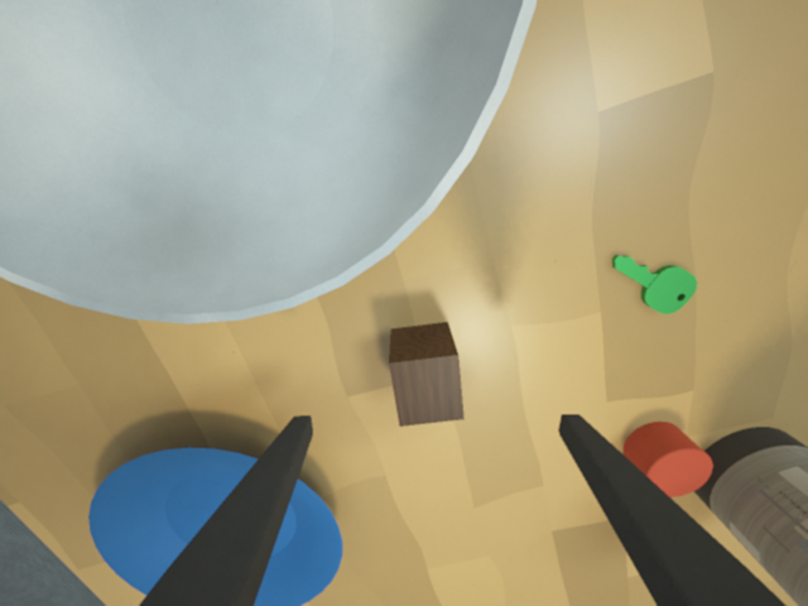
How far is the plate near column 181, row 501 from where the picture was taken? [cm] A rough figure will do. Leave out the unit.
21
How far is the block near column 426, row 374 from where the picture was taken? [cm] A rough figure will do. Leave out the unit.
15
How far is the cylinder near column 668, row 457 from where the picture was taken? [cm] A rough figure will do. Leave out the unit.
18
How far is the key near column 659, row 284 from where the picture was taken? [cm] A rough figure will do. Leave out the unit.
17
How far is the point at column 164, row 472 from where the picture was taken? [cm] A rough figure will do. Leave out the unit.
20
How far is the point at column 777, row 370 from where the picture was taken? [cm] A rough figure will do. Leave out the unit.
19
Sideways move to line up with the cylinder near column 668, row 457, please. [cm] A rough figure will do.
right: 13
